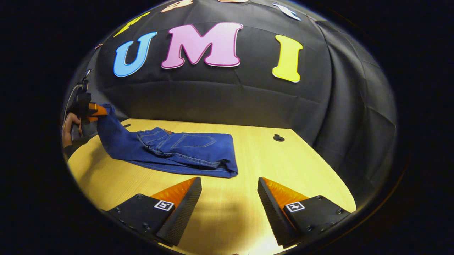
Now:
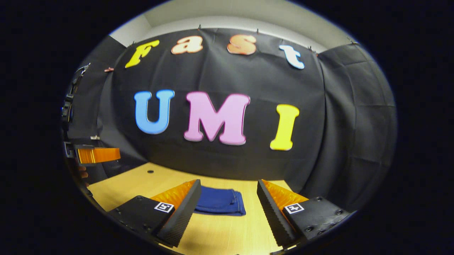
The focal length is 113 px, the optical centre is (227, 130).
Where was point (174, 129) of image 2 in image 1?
[152, 63]
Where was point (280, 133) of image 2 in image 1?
[283, 61]
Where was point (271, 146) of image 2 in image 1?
[274, 73]
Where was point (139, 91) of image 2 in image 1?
[122, 44]
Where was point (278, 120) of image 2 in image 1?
[279, 47]
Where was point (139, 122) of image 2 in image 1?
[116, 69]
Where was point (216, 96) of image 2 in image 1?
[203, 26]
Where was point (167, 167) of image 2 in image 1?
[146, 117]
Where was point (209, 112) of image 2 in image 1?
[194, 37]
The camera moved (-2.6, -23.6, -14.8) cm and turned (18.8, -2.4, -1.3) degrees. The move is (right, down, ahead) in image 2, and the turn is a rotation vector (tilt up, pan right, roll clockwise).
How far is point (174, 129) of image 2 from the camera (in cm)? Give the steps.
Match in image 1: (152, 63)
Lens distortion: too large to triangulate
Estimated depth ≈ 64.7 cm
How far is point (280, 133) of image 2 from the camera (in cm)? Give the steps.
Match in image 1: (283, 61)
Lens distortion: too large to triangulate
Estimated depth ≈ 61.9 cm
